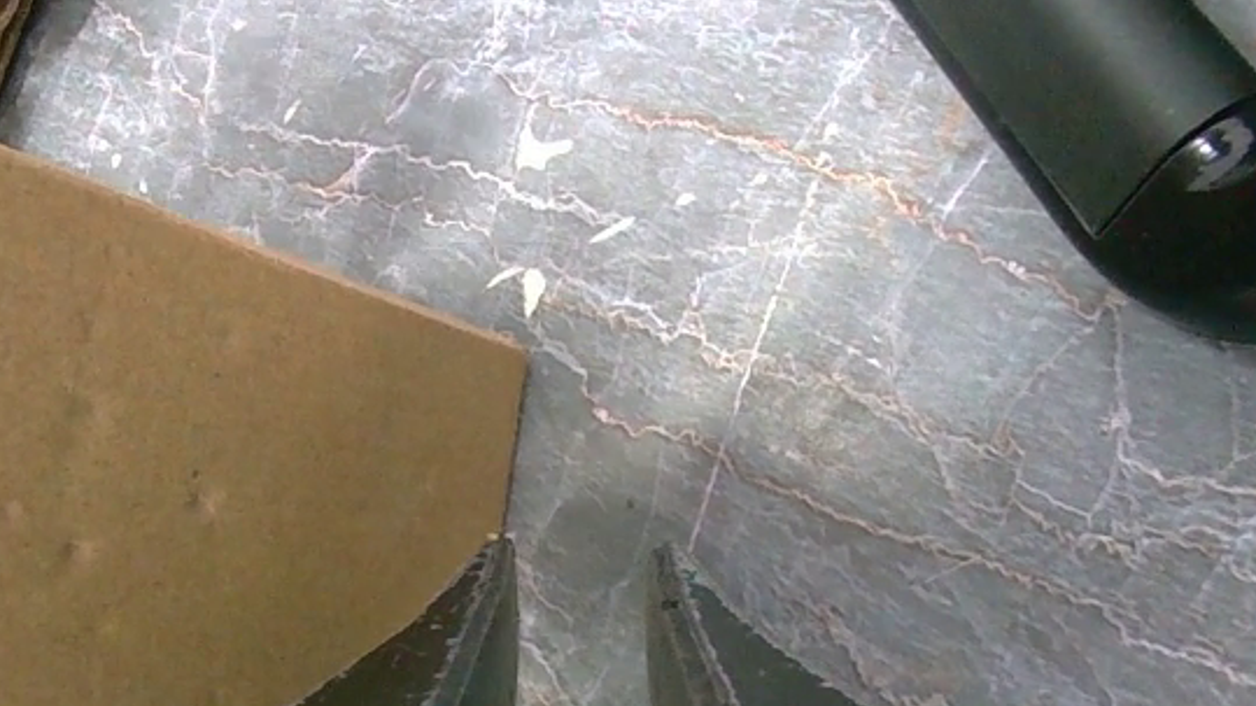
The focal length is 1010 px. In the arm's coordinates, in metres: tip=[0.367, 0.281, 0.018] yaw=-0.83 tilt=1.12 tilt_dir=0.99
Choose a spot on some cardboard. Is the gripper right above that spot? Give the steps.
Cardboard: at (57, 471)
Going straight down, the gripper lands at: (611, 563)
Offset right in the image ~ -0.025 m
Offset up in the image ~ 0.005 m
Image right, in the arm's axes = (cos(yaw), sin(yaw)) = (cos(-0.83), sin(-0.83)) = (0.675, -0.738)
Image up, in the arm's axes = (-sin(yaw), cos(yaw)) = (0.738, 0.675)
Move = offset right * image right + offset up * image up = -0.025 * (0.675, -0.738) + 0.005 * (0.738, 0.675) = (-0.013, 0.022) m
Goal = tip + move = (0.367, 0.281) + (-0.013, 0.022) = (0.354, 0.303) m
Distance to move = sqrt((-0.013)**2 + 0.022**2) = 0.026 m
Lined up (within 0.02 m)? 0.026 >= 0.02, so no
